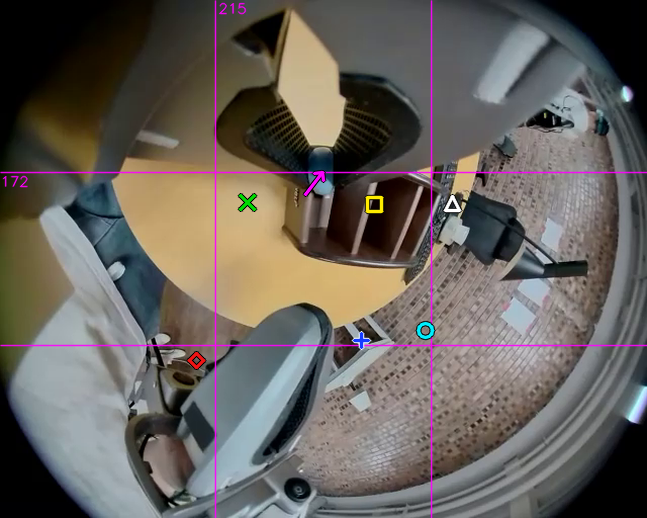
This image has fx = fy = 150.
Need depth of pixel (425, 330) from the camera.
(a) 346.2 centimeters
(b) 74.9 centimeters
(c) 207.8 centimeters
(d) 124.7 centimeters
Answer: (d)
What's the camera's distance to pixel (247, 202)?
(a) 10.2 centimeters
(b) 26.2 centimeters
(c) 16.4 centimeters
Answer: (c)
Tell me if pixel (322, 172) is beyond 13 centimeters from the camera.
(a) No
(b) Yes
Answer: (a)
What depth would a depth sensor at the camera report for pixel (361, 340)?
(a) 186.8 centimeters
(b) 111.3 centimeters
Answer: (b)
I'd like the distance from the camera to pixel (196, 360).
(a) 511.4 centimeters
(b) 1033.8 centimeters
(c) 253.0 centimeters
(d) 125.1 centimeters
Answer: (d)
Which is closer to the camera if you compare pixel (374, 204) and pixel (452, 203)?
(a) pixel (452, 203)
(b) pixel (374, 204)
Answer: (b)
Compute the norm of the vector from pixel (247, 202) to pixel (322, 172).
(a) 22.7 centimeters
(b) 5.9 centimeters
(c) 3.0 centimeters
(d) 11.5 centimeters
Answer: (d)
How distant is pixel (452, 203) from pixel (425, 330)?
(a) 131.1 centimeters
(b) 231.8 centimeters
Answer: (a)
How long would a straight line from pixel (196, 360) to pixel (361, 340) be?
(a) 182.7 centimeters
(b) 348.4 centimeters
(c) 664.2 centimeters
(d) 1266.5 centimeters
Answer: (a)
